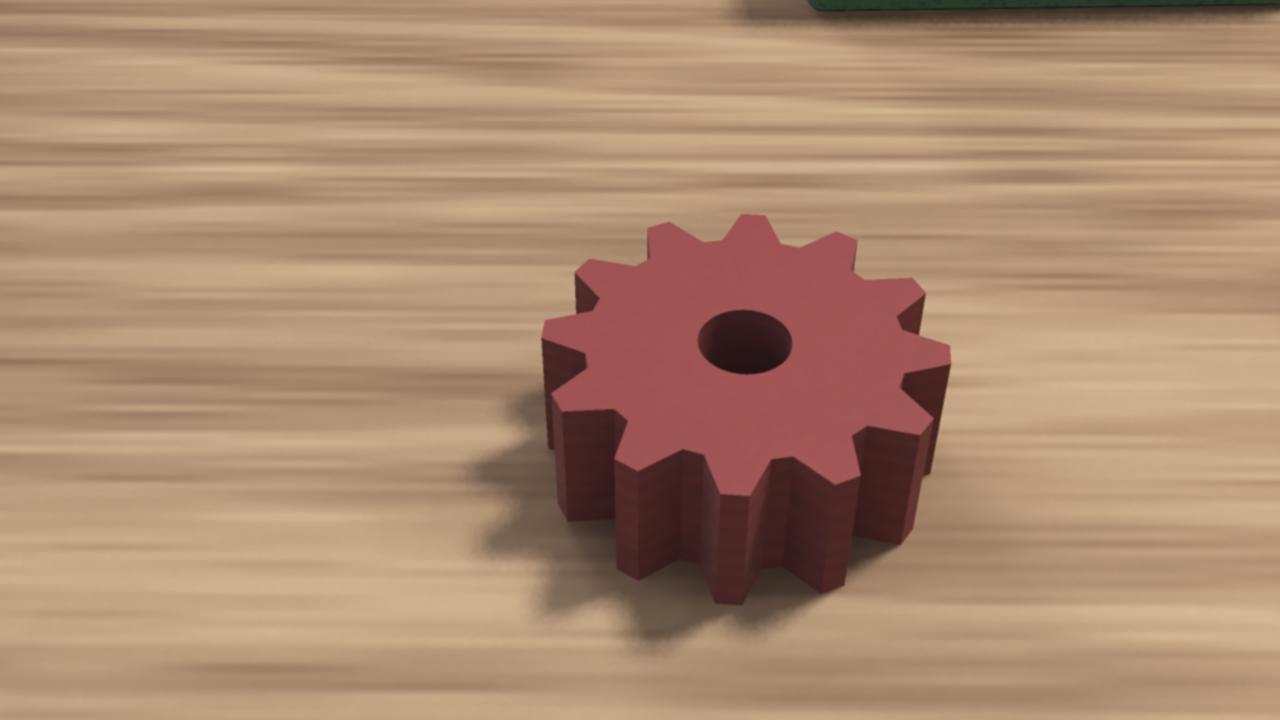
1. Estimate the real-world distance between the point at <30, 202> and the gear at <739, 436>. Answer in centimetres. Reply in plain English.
Straight-line distance, the point at <30, 202> to the gear at <739, 436>: 14.0 centimetres.
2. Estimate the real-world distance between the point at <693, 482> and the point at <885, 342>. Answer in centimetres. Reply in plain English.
Straight-line distance, the point at <693, 482> to the point at <885, 342>: 3.3 centimetres.
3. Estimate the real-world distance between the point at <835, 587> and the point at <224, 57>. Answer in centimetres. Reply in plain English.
Straight-line distance, the point at <835, 587> to the point at <224, 57>: 16.4 centimetres.
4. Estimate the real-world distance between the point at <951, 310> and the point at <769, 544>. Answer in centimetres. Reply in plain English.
Straight-line distance, the point at <951, 310> to the point at <769, 544>: 6.0 centimetres.
